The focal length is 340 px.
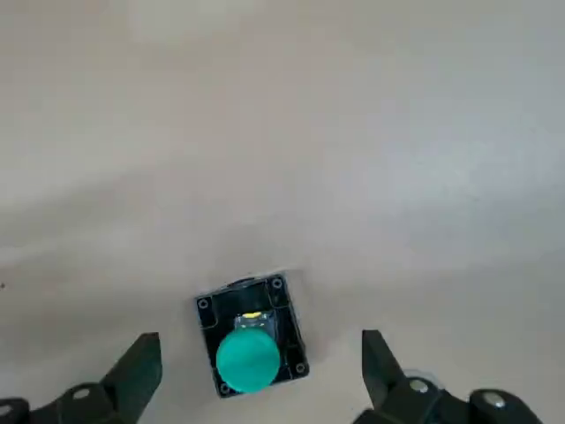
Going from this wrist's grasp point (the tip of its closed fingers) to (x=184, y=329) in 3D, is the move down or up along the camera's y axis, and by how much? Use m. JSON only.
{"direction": "down", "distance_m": 0.043}

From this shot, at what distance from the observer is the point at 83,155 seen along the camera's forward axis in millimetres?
301

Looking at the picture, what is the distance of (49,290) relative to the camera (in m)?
0.293

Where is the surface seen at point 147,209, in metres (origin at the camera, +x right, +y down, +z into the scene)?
(-0.117, -0.003, 0.294)

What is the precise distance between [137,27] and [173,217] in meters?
0.178

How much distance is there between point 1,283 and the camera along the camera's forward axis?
0.967 feet

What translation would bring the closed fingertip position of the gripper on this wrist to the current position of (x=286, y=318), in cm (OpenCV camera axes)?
(1.1, 2.6, 10.8)

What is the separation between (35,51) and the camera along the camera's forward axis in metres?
0.311

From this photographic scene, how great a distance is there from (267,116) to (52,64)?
204mm

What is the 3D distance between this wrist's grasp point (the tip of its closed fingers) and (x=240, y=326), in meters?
0.109

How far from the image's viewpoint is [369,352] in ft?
0.406

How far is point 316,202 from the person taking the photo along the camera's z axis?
0.288m

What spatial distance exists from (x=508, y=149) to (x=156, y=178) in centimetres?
30.0

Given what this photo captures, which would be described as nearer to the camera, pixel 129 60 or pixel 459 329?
pixel 459 329

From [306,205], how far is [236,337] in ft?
0.397

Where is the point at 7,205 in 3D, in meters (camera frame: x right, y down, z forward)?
(-0.245, -0.007, 0.300)

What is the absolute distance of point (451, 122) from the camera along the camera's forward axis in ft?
0.947

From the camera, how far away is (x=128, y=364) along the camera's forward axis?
0.113 meters

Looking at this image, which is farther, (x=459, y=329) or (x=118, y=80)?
(x=118, y=80)

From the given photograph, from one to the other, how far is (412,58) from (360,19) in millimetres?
57

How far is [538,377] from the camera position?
269mm

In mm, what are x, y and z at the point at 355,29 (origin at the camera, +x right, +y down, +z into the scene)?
(63, -162, 299)

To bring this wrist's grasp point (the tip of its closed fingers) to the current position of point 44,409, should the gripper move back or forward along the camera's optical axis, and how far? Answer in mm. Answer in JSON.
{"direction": "back", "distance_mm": 57}

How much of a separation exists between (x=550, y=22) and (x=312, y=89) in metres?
0.209

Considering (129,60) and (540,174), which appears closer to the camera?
(540,174)
